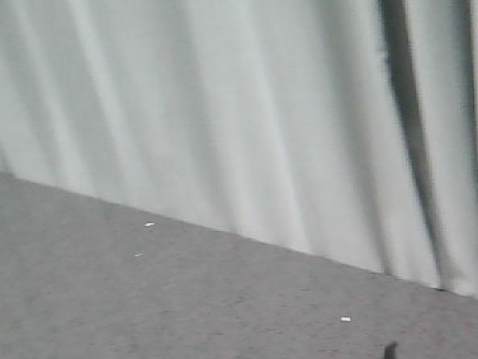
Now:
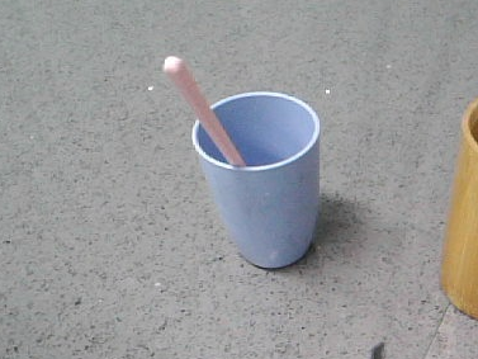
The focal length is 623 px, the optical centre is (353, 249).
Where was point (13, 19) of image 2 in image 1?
[43, 340]
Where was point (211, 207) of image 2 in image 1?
out of view
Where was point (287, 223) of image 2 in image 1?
out of view
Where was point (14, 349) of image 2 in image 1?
out of view
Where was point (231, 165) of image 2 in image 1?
out of view
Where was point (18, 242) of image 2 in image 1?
out of view
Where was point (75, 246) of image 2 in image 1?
out of view
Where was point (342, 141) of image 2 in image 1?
out of view
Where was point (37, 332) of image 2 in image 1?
out of view
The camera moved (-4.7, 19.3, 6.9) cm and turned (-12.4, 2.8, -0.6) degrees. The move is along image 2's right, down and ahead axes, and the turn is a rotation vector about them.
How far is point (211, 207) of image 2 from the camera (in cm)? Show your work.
Match in image 1: out of view, so can't triangulate
Depth by eye ~ 49.5 cm
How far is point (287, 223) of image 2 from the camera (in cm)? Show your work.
Match in image 1: out of view, so can't triangulate
Depth by eye ~ 40.9 cm
